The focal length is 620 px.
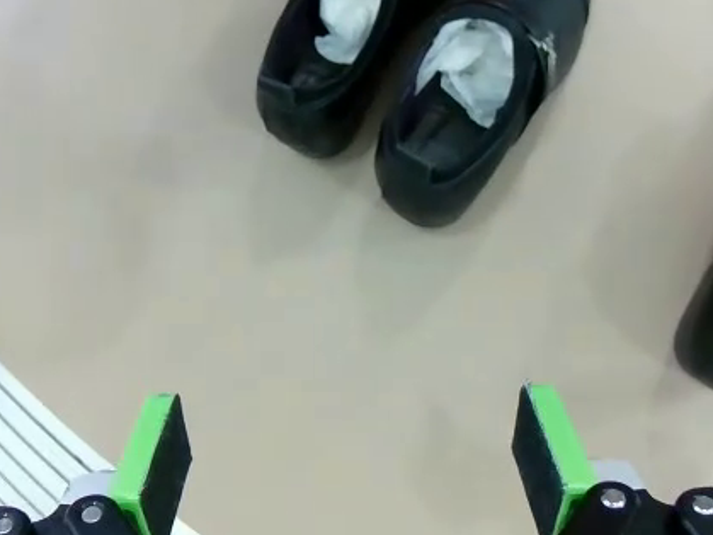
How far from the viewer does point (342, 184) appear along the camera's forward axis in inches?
17.15

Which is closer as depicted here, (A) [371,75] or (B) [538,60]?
(B) [538,60]

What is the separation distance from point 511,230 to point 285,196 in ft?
0.534

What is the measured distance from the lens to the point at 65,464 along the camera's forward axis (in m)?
0.592

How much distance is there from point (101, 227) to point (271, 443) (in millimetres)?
216

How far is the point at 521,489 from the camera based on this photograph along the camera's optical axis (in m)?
0.394

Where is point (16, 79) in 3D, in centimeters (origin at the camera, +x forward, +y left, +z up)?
(49.4, 31.8, 17.1)

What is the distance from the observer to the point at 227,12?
1.529 feet

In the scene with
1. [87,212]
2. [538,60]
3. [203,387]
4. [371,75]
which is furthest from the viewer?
[87,212]

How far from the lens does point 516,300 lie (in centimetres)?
40.8

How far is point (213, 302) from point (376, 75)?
0.651 feet

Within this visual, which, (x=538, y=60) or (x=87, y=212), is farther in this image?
(x=87, y=212)

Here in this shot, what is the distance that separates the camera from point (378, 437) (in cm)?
41.3

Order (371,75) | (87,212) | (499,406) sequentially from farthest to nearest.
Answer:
(87,212) > (499,406) > (371,75)

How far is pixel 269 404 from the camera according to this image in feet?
1.400

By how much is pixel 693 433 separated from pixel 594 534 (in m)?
0.361

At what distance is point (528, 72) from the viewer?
341 millimetres

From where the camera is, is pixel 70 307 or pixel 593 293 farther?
pixel 70 307

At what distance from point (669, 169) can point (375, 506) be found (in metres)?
0.316

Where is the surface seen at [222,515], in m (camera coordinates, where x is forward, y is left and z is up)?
(0.423, 0.098, -0.184)

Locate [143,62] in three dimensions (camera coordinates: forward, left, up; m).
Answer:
(0.473, 0.178, 0.170)

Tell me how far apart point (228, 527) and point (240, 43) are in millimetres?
371

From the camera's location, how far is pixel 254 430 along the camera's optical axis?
427 mm
